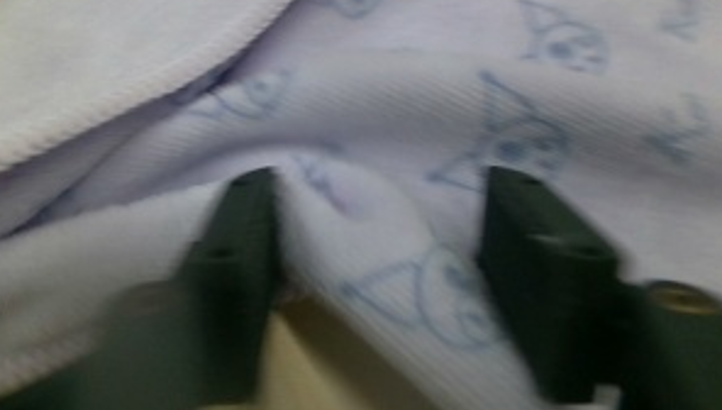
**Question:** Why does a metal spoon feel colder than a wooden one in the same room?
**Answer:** Metal conducts heat away from your hand faster than wood does.

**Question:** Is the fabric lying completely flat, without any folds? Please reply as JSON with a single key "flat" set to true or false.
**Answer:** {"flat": false}

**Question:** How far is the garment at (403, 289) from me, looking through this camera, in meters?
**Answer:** 0.094

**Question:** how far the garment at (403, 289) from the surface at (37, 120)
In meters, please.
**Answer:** 0.072

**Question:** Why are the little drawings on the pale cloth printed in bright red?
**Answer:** They're blue, not red.

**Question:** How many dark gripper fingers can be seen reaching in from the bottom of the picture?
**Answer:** There are two dark gripper fingers.

